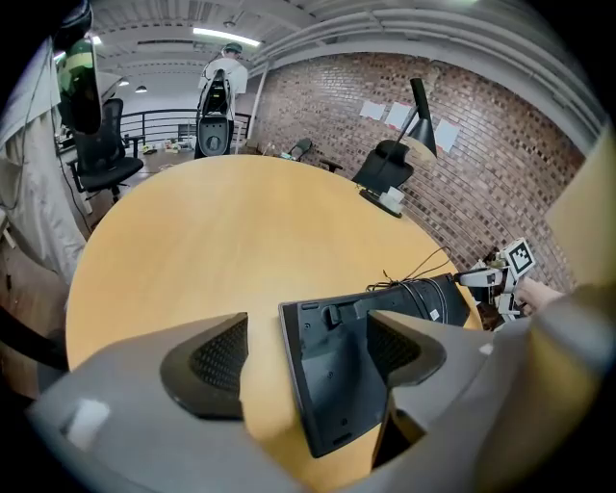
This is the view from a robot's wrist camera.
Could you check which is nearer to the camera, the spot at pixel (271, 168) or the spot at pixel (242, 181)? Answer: The spot at pixel (242, 181)
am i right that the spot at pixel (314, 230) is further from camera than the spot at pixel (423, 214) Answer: No
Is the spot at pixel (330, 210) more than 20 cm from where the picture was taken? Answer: Yes
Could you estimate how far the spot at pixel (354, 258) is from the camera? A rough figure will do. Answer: About 24 cm
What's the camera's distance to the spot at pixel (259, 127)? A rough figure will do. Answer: About 324 cm
